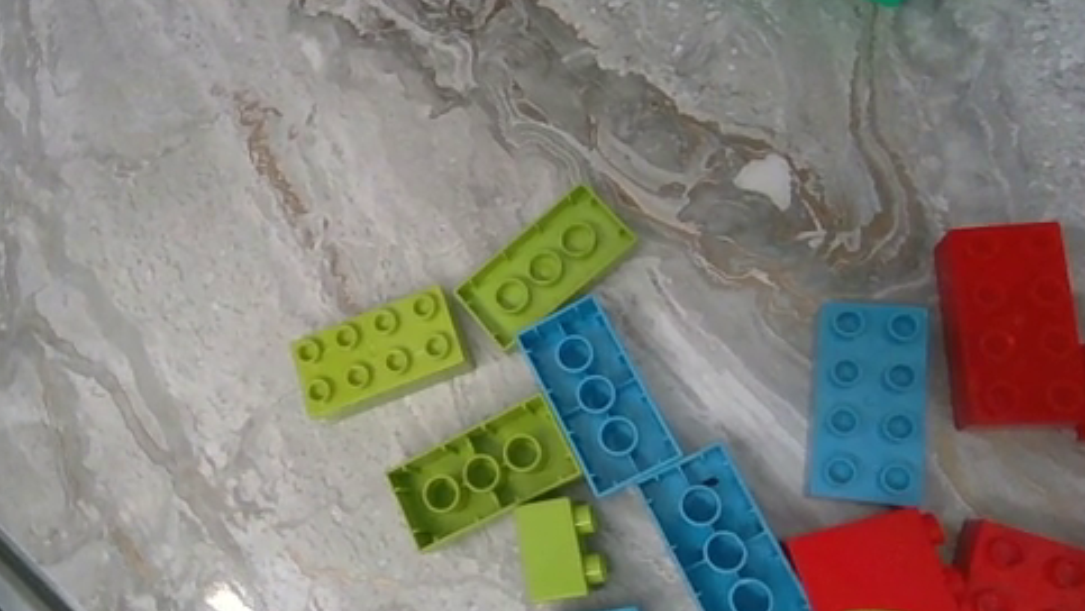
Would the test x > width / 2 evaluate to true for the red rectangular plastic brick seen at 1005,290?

yes

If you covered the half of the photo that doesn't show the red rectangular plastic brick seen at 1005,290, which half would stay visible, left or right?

right

